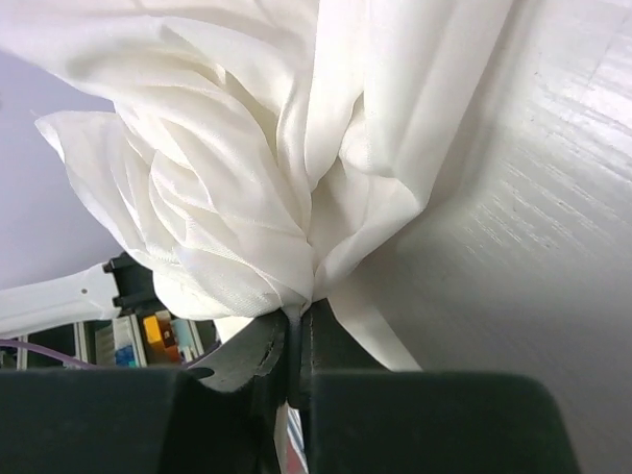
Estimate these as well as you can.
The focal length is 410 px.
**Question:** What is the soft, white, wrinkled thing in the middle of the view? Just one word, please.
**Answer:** Cloth

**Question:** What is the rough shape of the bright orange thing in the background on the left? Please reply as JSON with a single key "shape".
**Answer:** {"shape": "rectangular"}

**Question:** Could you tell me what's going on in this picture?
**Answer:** A black gripper is pinching a bunched-up piece of thin white cloth beside a pale, glossy surface, with some colourful items blurred in the background at the left.

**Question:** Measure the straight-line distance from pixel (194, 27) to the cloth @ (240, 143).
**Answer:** About 27mm.

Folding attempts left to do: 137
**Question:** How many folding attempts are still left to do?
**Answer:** There are 137 folding attempts left to do.

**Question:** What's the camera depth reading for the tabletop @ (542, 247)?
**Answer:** About 71mm.

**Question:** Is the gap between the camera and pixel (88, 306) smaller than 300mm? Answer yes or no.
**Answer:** No.

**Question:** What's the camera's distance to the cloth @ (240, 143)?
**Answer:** About 101mm.

